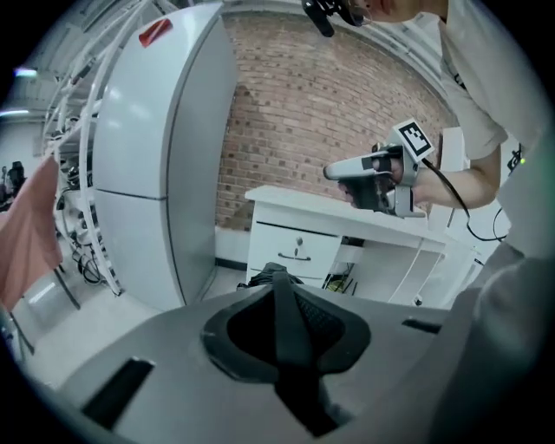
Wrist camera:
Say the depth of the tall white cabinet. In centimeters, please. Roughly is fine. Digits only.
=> 31
